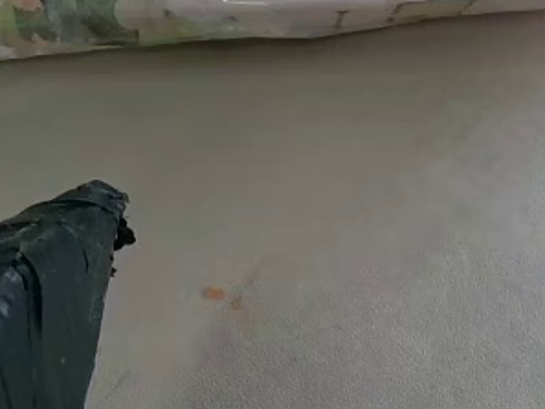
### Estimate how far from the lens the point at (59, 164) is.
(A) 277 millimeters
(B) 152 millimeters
B

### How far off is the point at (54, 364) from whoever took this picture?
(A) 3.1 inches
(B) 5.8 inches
A

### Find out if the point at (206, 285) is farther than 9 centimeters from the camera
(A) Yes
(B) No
A

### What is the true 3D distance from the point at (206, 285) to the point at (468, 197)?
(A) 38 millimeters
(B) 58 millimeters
B

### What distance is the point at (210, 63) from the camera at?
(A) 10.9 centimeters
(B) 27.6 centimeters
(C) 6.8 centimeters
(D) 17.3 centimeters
D

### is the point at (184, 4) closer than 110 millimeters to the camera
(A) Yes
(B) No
B

